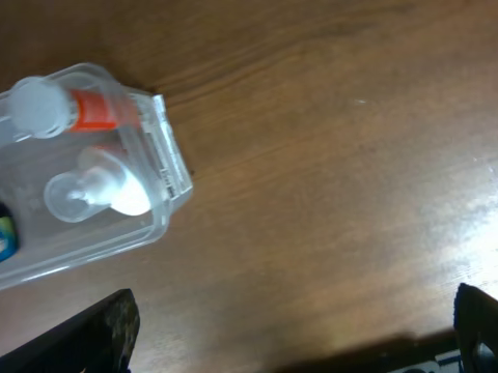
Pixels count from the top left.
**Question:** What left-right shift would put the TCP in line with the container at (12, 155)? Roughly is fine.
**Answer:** Close to 11 inches left.

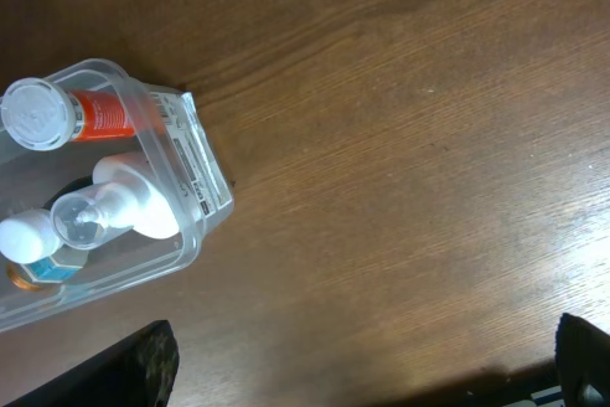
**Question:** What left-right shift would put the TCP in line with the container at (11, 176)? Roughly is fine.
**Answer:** Close to 12 inches left.

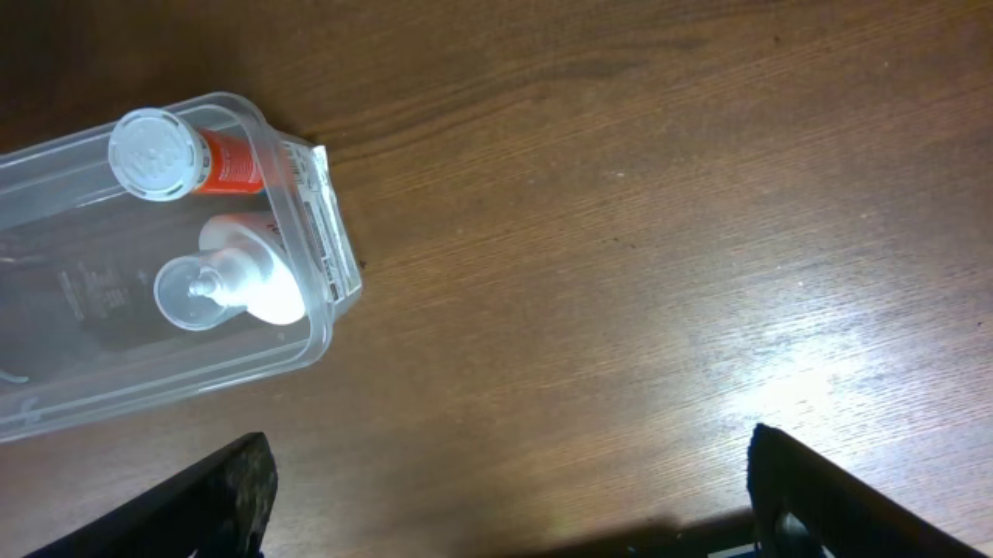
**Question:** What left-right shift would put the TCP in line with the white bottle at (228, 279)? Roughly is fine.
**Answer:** Close to 4 inches left.

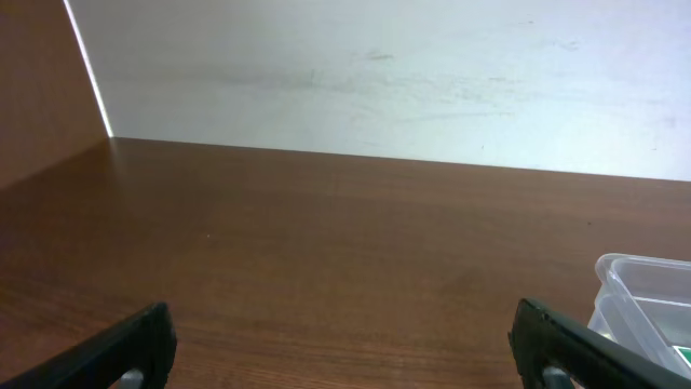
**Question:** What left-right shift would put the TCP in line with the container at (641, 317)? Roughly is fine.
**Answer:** Close to 7 inches right.

